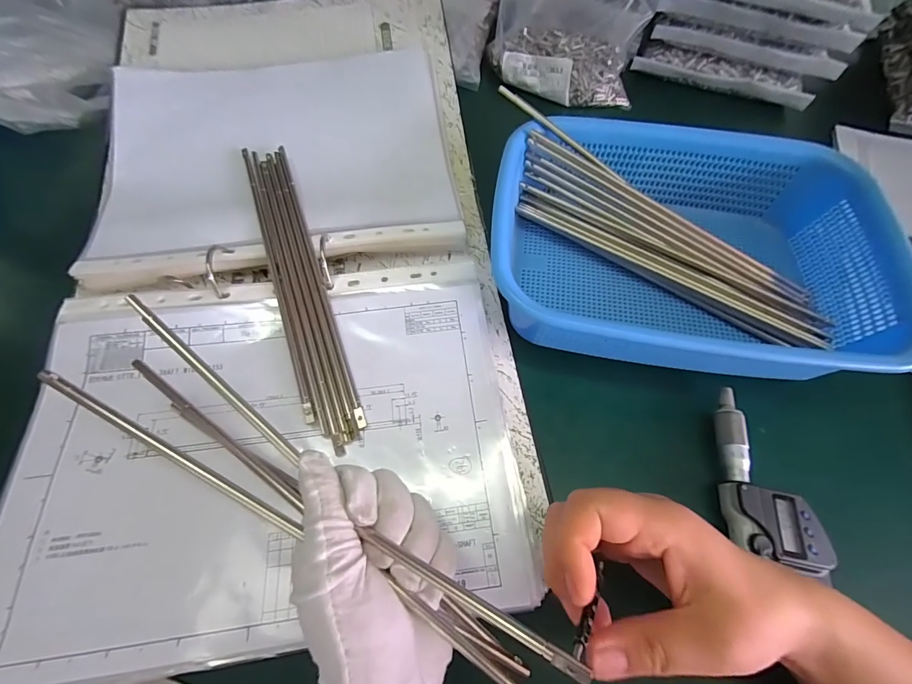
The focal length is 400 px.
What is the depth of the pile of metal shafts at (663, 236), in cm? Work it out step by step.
Edges: (526, 143), (830, 348)
Actual size: about 30.0 cm
Size in pixels = sqrt((830 - 526)^2 + (348 - 143)^2) = 367 px
Depth = focal length * actual size / size in pixels = 400 * 30.0 / 367 = 32.7 cm
